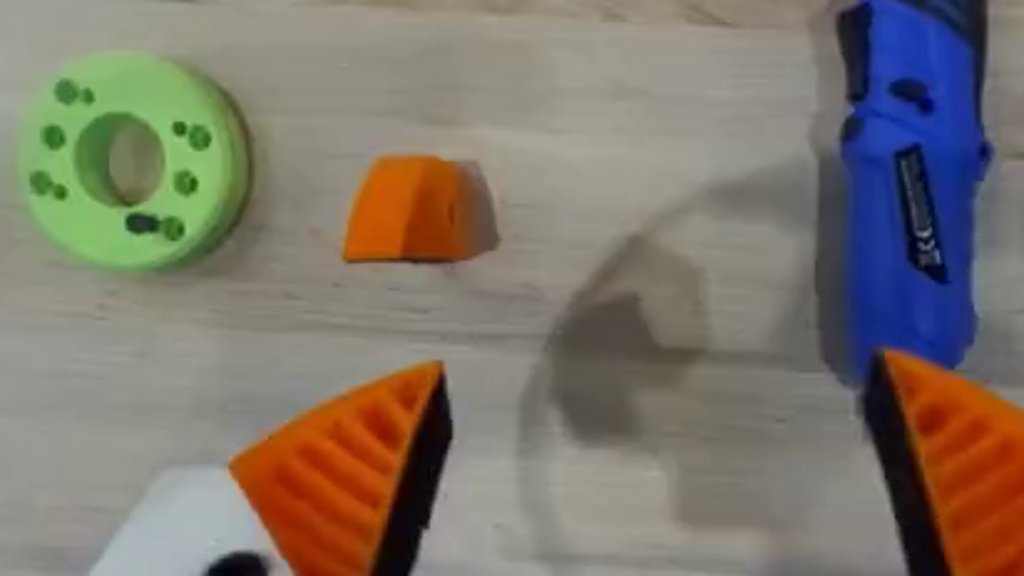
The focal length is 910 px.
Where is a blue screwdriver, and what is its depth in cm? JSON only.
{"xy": [915, 140], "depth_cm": 32.9}
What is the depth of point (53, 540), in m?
0.40
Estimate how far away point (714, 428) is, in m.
0.38
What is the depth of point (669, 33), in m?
0.37
